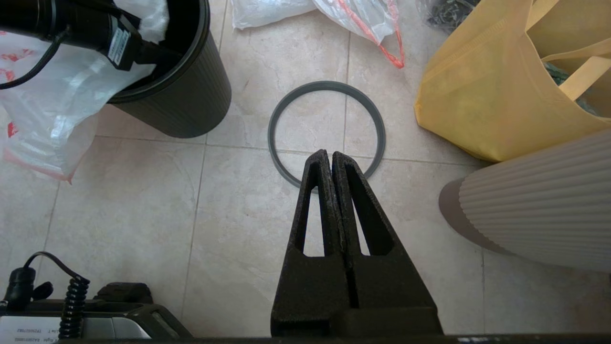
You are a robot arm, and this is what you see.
**How much farther from the viewer is the spot at (395,122) than the spot at (494,154)?**
14.4 centimeters

**From where this photo was taken, how far away is the spot at (165,100)?**
46.1 centimeters

**What's the spatial distance between the spot at (74,326) and the spot at (213,329)?**
28.9 centimeters

**Which one is farther, camera-wise: the spot at (213,329) or the spot at (15,103)?**
The spot at (213,329)

**Find the depth of the spot at (144,51).**
38.8 centimeters

**I need to know if the spot at (74,326) is closer than 60 centimeters to the camera.**
Yep

**The spot at (144,51) is how far from the spot at (15,103)?**
20.0 centimeters

**How far from the spot at (395,122) is the spot at (165,100)?**
47.1 centimeters

